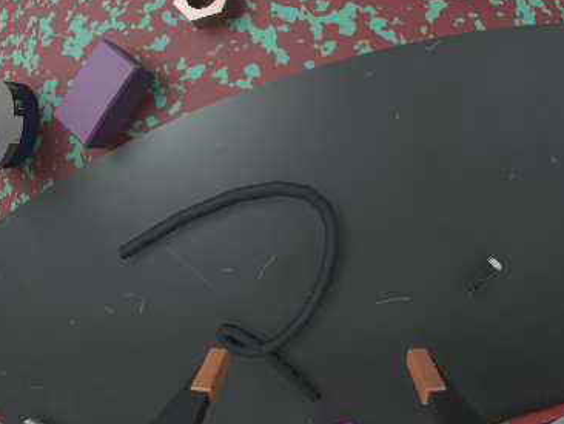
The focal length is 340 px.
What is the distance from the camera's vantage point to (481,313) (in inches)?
6.50

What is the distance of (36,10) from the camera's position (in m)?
0.154

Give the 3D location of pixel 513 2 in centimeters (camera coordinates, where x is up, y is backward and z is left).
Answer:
(12.5, -13.7, -13.0)

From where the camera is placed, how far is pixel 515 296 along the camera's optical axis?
16.2 cm

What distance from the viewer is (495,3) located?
139 millimetres

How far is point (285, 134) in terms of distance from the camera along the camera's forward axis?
0.157 meters

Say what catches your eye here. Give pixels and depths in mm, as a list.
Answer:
- marker (537, 417): 166 mm

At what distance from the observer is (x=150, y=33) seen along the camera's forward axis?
154 millimetres

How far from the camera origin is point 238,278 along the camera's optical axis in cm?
17.0

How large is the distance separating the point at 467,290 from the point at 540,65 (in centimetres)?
13.9

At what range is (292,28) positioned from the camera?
15.0 cm

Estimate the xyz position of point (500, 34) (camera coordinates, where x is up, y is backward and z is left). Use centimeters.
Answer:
(10.0, -14.0, -11.6)

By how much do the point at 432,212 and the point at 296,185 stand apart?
0.070 metres

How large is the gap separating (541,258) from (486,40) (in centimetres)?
13.0

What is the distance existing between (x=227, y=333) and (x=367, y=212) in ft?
0.313
